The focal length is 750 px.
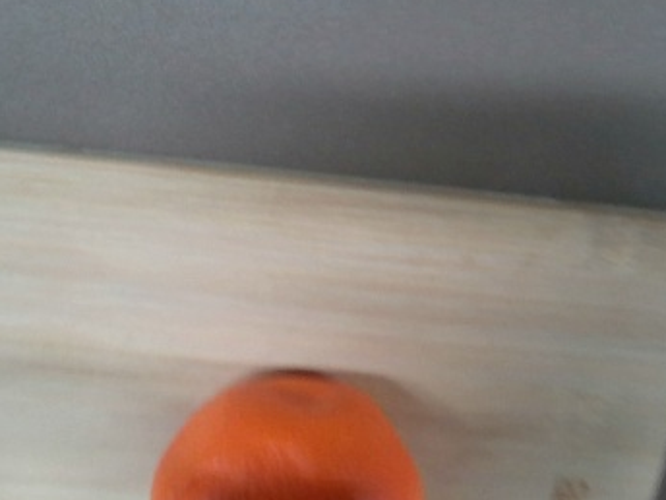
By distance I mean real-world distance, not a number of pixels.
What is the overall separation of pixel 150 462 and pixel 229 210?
88mm

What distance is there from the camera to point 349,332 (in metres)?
0.221

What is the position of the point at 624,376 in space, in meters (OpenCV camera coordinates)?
(0.087, 0.038, 0.219)

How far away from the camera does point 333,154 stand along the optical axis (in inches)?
8.69

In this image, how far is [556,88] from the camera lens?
0.213 metres

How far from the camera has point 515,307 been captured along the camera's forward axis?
8.51 inches

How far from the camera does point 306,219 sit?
21.4cm

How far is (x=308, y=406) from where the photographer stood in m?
0.199

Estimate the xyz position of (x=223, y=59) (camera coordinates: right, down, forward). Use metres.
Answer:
(-0.030, -0.052, 0.216)

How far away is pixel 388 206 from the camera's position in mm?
212

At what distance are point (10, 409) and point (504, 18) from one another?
188mm

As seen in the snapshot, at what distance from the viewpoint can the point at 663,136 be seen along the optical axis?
0.215m

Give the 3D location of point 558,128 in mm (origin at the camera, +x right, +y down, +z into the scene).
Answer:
(64, -34, 216)

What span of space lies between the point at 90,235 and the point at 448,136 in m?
0.106

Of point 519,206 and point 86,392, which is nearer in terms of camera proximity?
point 519,206

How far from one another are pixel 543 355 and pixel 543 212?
4.3 cm

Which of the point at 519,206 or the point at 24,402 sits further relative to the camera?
the point at 24,402

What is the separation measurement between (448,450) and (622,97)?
0.115 m

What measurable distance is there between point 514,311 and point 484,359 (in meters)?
0.017

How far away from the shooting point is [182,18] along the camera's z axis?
21.4cm
